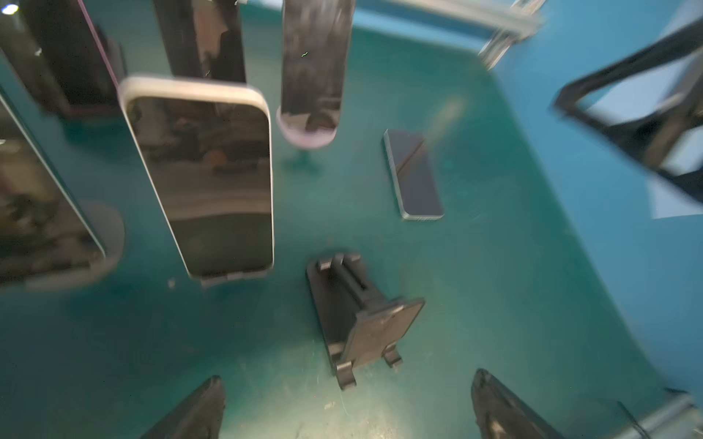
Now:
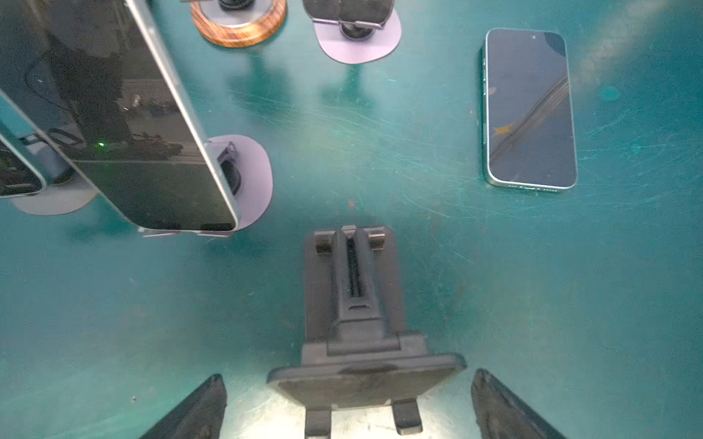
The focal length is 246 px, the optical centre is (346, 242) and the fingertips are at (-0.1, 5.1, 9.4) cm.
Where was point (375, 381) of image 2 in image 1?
[392, 319]
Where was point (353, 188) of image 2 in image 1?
[328, 230]
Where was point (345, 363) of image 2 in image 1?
[378, 314]
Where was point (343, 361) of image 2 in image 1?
[376, 315]
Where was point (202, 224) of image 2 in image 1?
[245, 265]
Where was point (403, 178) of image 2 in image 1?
[356, 221]
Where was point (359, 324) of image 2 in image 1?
[374, 300]
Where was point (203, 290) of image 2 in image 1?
[238, 319]
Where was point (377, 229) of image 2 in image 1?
[355, 253]
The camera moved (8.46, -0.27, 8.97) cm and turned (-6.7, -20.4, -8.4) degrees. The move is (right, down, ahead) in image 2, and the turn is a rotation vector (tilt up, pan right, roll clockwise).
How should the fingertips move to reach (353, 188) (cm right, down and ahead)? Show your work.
Match in image 1: (328, 230)
Lens distortion: small
Without the rotation = (328, 230) rotated by (6.7, 20.4, 8.4) degrees = (422, 204)
Shift in x = 422 - 353 = 69 px
Pixels from centre = 422 - 346 = 76 px
Depth = (focal length * move right - pixels from centre * move ahead) / shift = (246 * 8.46 - 76 * 8.97) / 69 = (2081.16 - 681.72) / 69 = 1399.44 / 69 = 20.3 cm
Right of the camera: about 0.6 cm
Down from the camera: about -4.2 cm
From the fingertips = (right, down, depth) - fingertips = (0.6, -4.2, 20.3) - (-0.1, 5.1, 9.4) = (0.7, -9.3, 10.9) cm
Between the fingers? no
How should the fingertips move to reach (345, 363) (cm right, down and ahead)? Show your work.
Match in image 1: (378, 314)
Lens distortion: small
Without the rotation = (378, 314) rotated by (6.7, 20.4, 8.4) degrees = (463, 301)
Shift in x = 463 - 345 = 118 px
Pixels from centre = 463 - 346 = 117 px
Depth = (focal length * move right - pixels from centre * move ahead) / shift = (246 * 8.46 - 117 * 8.97) / 118 = (2081.16 - 1049.49) / 118 = 1031.67 / 118 = 8.7 cm
Right of the camera: about 0.0 cm
Down from the camera: about 4.0 cm
From the fingertips = (right, down, depth) - fingertips = (0.0, 4.0, 8.7) - (-0.1, 5.1, 9.4) = (0.1, -1.1, -0.7) cm
Between the fingers? maybe
